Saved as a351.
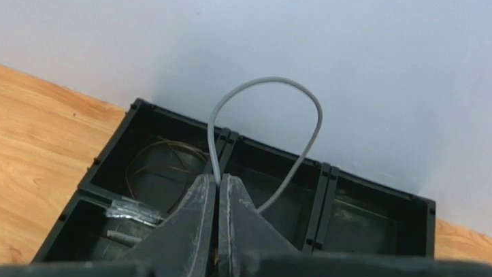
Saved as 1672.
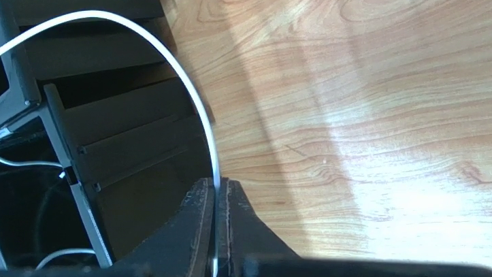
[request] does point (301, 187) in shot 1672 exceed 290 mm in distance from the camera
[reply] no
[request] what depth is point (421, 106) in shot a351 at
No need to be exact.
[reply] Measured from the camera, point (421, 106) in shot a351 is 459 mm away.
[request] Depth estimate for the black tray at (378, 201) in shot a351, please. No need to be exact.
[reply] Along the camera's viewing axis, the black tray at (378, 201) in shot a351 is 558 mm out.
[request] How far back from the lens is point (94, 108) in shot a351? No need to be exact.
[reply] Point (94, 108) in shot a351 sits 599 mm from the camera.
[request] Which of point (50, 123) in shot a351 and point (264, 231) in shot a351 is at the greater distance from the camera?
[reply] Given point (50, 123) in shot a351 and point (264, 231) in shot a351, the farther one from the lens is point (50, 123) in shot a351.
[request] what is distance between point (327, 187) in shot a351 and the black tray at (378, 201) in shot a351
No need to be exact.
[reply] The estimated distance from the black tray at (378, 201) in shot a351 to point (327, 187) in shot a351 is 104 mm.
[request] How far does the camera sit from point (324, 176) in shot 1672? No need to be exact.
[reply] Point (324, 176) in shot 1672 is at a depth of 186 mm.
